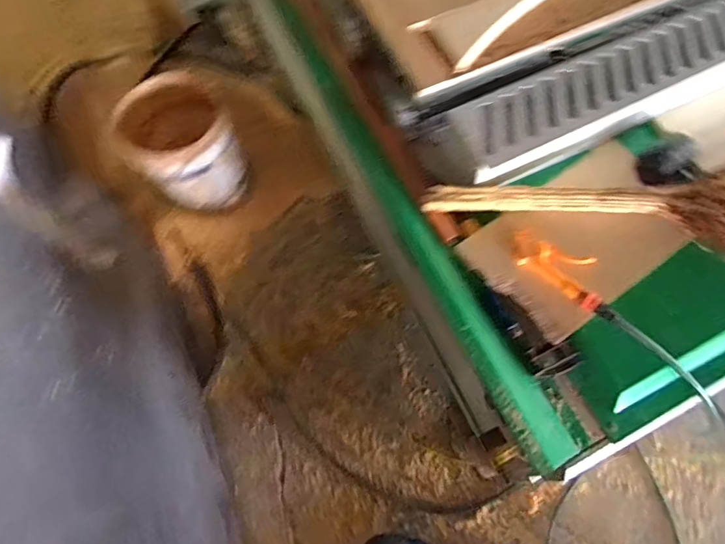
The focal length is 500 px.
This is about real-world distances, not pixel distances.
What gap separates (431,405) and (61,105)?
5.819 feet

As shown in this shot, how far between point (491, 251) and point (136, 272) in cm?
84.8

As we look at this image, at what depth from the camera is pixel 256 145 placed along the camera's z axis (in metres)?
1.795

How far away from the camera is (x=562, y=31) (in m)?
0.894

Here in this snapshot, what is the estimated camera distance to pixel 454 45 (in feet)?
2.850

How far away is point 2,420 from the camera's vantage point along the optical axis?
654mm

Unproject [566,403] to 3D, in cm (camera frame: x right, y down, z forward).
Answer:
(30.3, 19.3, 72.8)

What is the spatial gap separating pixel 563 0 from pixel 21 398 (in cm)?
104.3

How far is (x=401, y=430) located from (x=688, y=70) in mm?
1108

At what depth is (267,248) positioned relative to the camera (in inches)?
64.67

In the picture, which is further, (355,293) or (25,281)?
(355,293)

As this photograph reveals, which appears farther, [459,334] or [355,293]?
[355,293]

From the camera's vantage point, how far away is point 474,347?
0.749 meters

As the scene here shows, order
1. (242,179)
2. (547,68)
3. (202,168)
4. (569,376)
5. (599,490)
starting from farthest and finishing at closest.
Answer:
(242,179) → (202,168) → (599,490) → (547,68) → (569,376)

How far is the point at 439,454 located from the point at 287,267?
0.725 meters

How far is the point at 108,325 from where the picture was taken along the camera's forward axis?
3.359 ft

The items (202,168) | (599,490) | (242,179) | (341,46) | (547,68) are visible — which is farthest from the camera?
(242,179)

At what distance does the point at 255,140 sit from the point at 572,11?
118.9cm

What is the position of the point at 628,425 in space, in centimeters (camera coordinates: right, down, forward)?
(39.1, 22.5, 71.4)

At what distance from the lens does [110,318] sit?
1.034 m

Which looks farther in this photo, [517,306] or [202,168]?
[202,168]

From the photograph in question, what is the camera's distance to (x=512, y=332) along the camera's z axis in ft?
2.515

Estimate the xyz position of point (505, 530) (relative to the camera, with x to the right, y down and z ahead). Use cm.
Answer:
(37.8, 67.2, 131.8)
